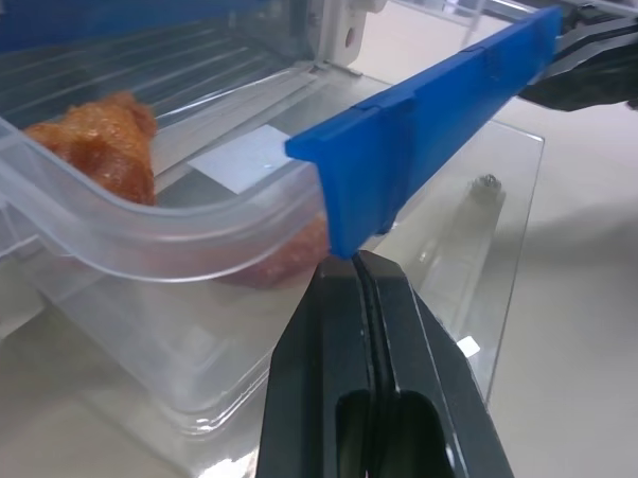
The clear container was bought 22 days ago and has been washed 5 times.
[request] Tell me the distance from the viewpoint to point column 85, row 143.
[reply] around 5.8 inches
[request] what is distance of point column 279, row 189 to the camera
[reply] around 3.3 inches
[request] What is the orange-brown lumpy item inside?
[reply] a clear plastic container
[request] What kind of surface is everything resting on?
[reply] It is resting on a plain, pale, smooth surface.
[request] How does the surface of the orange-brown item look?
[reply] bumpy and uneven
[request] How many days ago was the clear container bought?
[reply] 22 days
